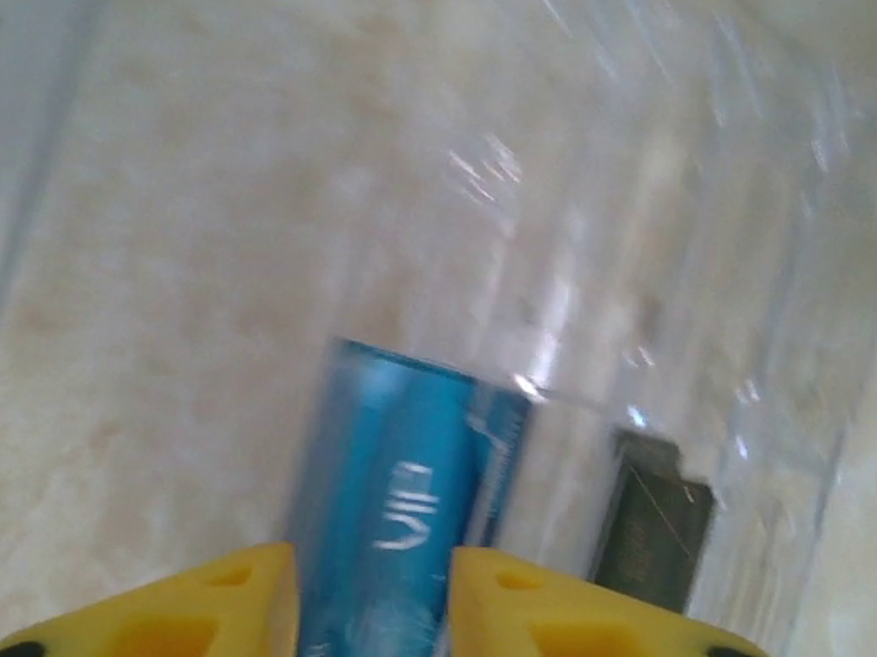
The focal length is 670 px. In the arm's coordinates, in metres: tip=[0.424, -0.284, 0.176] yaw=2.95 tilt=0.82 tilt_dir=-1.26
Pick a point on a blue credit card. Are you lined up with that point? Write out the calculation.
Blue credit card: at (396, 517)
Going straight down, the gripper lands at: (526, 545)
Offset right in the picture ≈ -0.022 m
Offset up in the picture ≈ 0.008 m
Picture right, in the arm's axes = (cos(yaw), sin(yaw)) = (cos(2.95), sin(2.95)) = (-0.982, 0.190)
Picture up, in the arm's axes = (-sin(yaw), cos(yaw)) = (-0.190, -0.982)
Move = offset right × picture right + offset up × picture up = -0.022 × (-0.982, 0.190) + 0.008 × (-0.190, -0.982) = (0.020, -0.012) m
New position = tip + move = (0.424, -0.284) + (0.020, -0.012) = (0.444, -0.296) m
Distance to move = √(0.020² + (-0.012)²) = 0.023 m
Lined up (within 0.02 m)? 0.023 ≥ 0.02, so no
